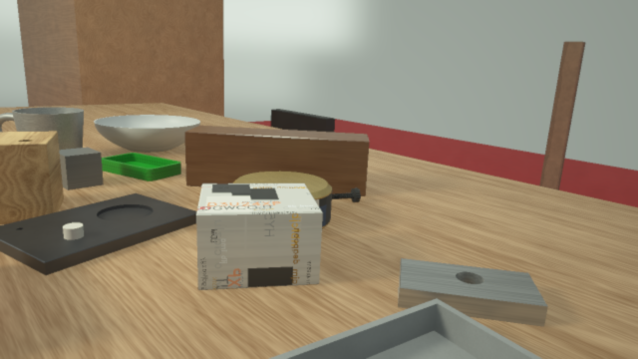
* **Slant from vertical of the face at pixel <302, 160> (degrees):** 0°
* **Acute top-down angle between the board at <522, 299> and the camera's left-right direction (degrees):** 11°
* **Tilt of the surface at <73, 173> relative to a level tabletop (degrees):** 90°
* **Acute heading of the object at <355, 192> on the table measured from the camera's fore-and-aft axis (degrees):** 70°
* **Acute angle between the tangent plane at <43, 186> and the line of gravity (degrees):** 0°
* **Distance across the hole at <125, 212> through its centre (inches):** 1.7 inches
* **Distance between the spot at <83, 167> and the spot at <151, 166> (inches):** 3.9 inches
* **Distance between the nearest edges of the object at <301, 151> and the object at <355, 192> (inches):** 0.6 inches
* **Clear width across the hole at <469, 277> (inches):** 0.6 inches
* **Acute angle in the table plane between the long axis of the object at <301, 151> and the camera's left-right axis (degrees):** 3°
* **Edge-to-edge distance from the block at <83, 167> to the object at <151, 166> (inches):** 1.1 inches
